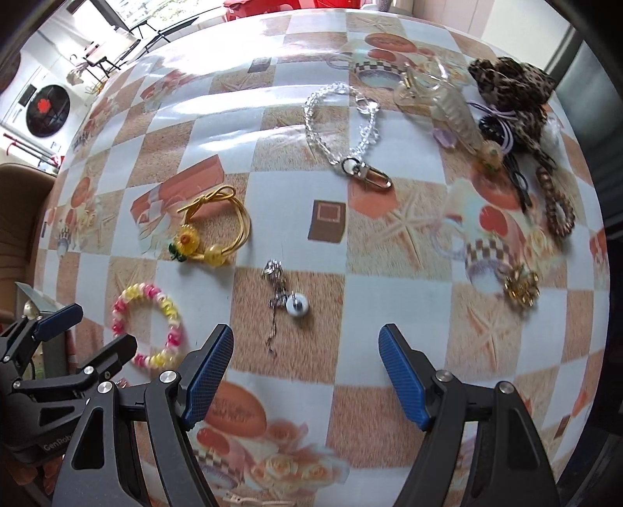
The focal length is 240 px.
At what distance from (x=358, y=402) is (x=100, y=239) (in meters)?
0.250

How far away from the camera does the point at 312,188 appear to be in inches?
5.52

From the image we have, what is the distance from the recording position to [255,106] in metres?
0.157

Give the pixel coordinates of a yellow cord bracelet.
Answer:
[210,230]

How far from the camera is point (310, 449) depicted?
117 millimetres

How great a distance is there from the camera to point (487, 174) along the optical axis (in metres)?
0.126

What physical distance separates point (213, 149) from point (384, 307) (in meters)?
0.160

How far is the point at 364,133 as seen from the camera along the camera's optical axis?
141mm

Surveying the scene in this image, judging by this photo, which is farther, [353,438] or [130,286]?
[130,286]

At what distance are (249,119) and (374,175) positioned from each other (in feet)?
0.344

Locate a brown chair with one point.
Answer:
[20,218]

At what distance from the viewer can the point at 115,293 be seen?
152mm

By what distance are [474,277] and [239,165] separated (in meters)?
0.169

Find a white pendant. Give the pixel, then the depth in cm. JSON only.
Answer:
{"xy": [291, 302], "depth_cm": 12.7}

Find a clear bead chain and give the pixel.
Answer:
(351, 129)

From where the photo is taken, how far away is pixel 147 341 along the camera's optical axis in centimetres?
14.1

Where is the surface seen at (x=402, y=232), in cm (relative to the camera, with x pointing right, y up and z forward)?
(5.6, 1.9, 13.0)

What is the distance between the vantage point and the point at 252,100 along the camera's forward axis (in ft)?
0.521

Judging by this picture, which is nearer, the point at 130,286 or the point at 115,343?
the point at 115,343

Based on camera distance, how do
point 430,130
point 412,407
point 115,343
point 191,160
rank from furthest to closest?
point 191,160
point 430,130
point 115,343
point 412,407

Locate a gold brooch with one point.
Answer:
[520, 287]

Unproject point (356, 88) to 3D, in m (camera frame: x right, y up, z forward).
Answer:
(0.040, 0.139, 0.148)
